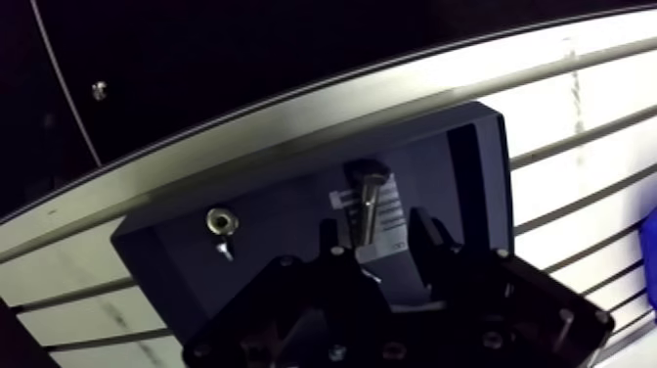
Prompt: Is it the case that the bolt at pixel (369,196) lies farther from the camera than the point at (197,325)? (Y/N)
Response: N

